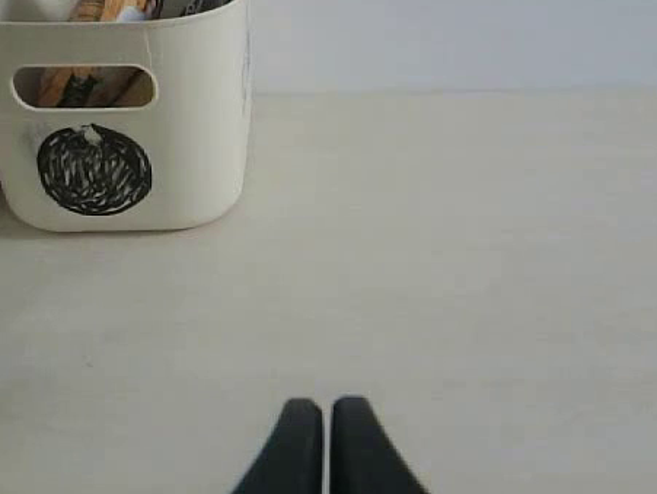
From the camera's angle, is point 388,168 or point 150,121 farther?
point 388,168

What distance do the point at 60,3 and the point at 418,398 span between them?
17.69 inches

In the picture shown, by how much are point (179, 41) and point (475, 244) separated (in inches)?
8.71

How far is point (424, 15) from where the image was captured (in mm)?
630

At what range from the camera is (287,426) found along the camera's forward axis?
10.4 cm

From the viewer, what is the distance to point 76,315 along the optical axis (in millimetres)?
414

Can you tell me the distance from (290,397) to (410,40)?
15.58 inches

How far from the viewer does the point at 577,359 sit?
1.245 ft

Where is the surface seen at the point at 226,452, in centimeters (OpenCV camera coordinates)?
(-4.7, 9.5, 33.3)

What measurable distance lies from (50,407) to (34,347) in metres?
0.049

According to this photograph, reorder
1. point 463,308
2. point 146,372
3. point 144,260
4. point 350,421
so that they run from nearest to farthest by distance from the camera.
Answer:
point 350,421 → point 146,372 → point 463,308 → point 144,260

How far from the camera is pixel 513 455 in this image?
33.0 cm

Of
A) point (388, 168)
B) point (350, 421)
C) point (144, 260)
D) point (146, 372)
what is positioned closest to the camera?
point (350, 421)

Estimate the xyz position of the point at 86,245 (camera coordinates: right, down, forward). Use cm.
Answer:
(-15.8, -0.1, 47.1)

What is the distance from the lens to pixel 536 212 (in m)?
0.499

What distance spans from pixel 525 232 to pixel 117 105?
295 mm

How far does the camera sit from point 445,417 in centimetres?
34.8

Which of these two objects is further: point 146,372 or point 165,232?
point 165,232

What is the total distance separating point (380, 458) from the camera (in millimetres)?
94

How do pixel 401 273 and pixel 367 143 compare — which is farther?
pixel 367 143

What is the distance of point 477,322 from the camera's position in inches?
15.91

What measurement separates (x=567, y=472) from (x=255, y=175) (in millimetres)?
316

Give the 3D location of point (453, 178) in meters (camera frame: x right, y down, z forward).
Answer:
(0.094, -0.052, 0.540)
